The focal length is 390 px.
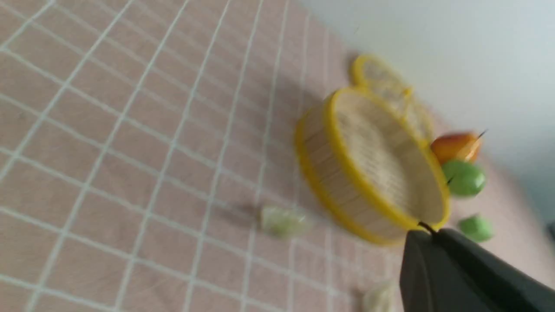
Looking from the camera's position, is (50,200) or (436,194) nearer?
(50,200)

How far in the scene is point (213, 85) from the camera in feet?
1.408

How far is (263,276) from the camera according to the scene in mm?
346

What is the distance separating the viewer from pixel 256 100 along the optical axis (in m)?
0.468

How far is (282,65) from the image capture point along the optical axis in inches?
21.79

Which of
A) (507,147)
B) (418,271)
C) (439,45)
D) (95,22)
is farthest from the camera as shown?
(507,147)

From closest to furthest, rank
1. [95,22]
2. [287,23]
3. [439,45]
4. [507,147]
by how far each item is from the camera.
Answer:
1. [95,22]
2. [287,23]
3. [439,45]
4. [507,147]

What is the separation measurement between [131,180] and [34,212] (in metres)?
0.070

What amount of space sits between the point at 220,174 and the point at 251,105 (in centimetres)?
11.9

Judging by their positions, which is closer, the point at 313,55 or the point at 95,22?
the point at 95,22

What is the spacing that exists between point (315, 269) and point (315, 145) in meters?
0.140

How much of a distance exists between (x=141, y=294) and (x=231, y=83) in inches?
10.23

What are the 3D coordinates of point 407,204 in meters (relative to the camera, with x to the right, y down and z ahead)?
(0.175, 0.060, 0.538)

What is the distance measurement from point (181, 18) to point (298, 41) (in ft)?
0.755

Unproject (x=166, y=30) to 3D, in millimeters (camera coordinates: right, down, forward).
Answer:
(-121, -141, 422)

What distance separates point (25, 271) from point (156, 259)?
0.082 meters

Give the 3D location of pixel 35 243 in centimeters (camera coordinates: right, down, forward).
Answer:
(-15.1, 5.1, 24.3)

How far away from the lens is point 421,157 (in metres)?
0.580

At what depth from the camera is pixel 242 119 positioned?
1.424 ft

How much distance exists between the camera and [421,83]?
0.865 meters

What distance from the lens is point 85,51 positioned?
1.100 feet

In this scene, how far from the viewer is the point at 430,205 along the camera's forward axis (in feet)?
1.761

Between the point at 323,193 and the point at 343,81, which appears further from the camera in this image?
the point at 343,81
